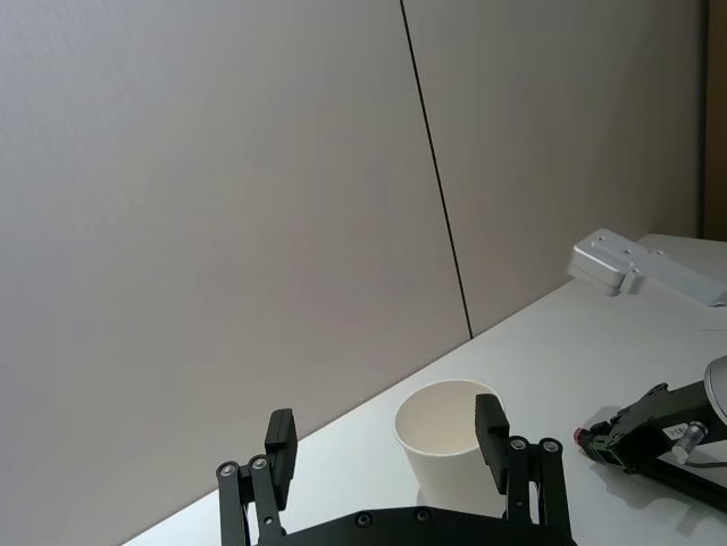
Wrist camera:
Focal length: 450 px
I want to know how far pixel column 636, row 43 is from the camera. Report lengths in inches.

26.3 inches.

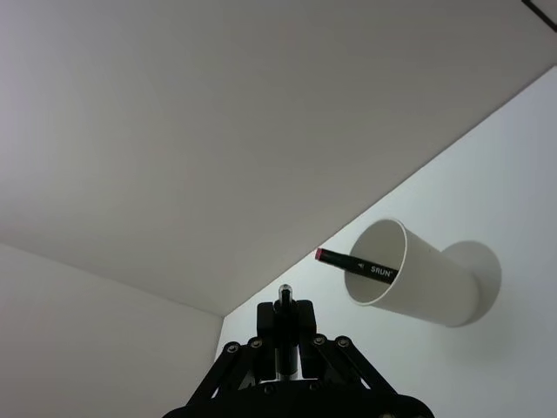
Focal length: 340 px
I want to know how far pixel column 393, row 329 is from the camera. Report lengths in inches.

16.3 inches.

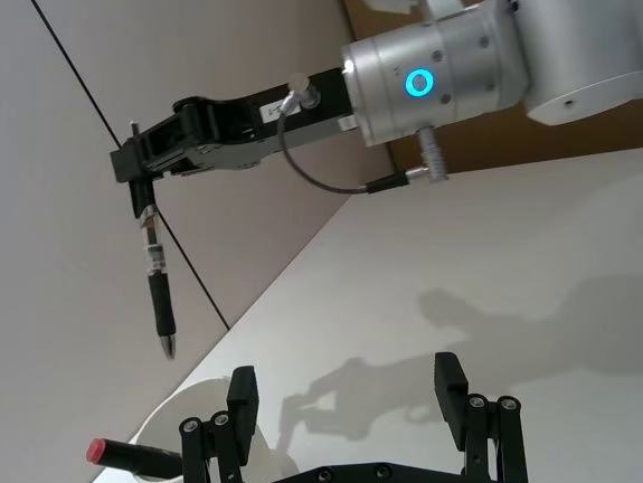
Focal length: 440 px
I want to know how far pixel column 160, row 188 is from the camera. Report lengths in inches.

20.9 inches.

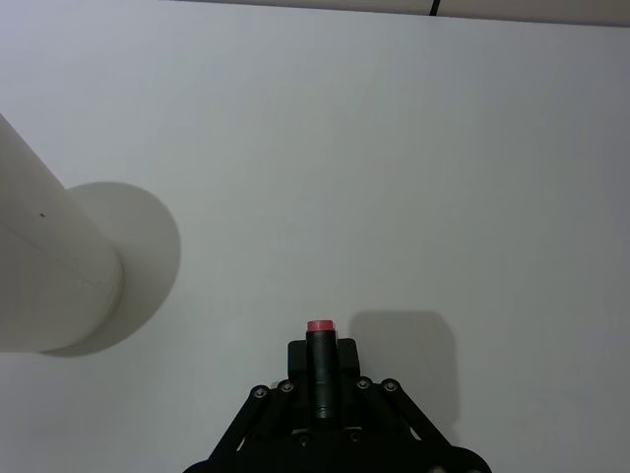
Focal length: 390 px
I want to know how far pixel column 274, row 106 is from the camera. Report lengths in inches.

9.2 inches.

